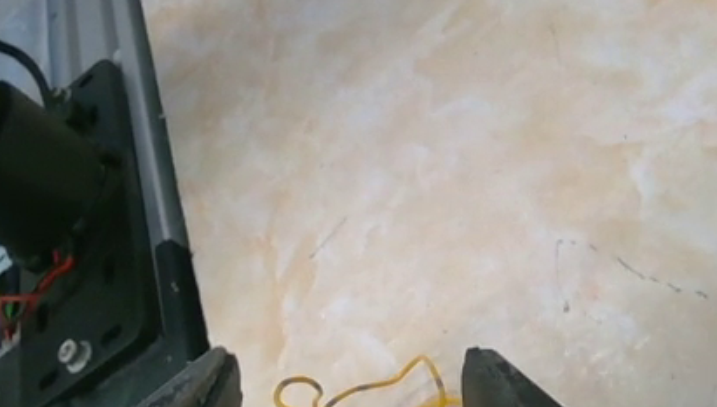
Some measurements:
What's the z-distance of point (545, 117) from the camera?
247 millimetres
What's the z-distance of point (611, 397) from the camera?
188 millimetres
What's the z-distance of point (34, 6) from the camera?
540 millimetres
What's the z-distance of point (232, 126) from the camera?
342 millimetres
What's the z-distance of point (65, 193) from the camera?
335 millimetres
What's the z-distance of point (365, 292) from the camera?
250 millimetres
